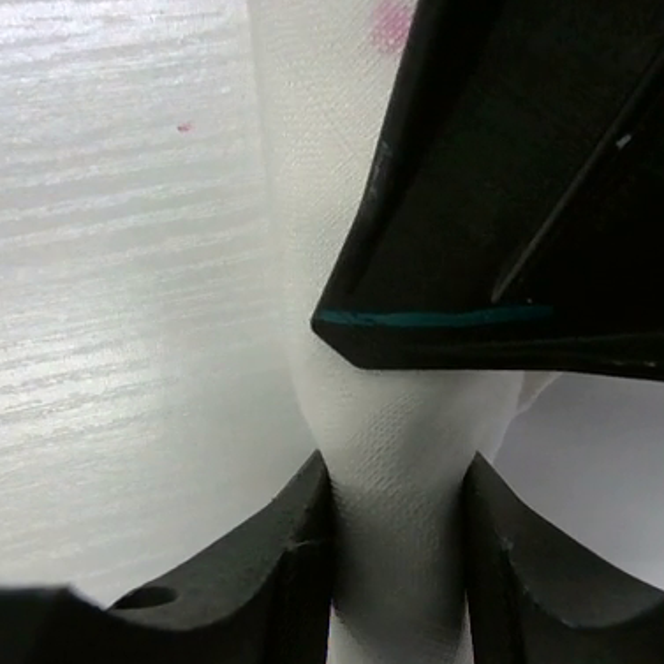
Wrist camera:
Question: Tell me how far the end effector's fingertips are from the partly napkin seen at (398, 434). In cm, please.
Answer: 3.4 centimetres

